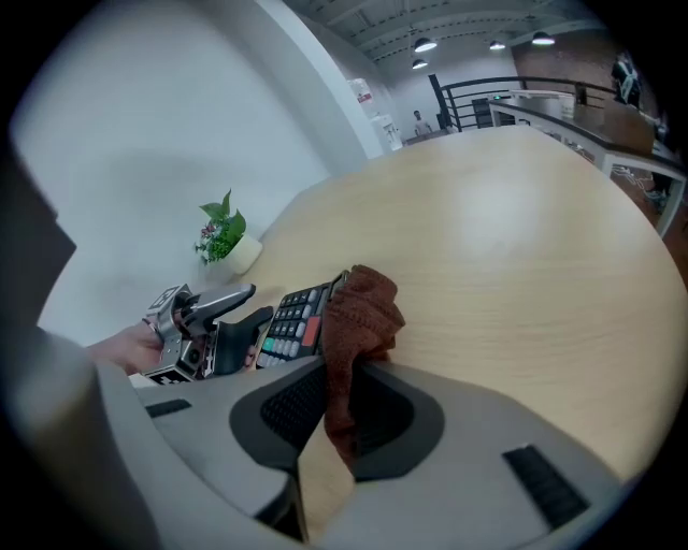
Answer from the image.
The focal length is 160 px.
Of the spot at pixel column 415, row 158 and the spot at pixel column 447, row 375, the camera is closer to the spot at pixel column 447, row 375.
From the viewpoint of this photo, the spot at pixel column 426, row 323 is 13.8 cm away.
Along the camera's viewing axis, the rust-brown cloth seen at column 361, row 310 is 9.7 cm out.
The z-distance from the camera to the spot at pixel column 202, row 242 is 37.2 cm.
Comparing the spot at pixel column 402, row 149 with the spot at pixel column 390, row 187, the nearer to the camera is the spot at pixel column 390, row 187.
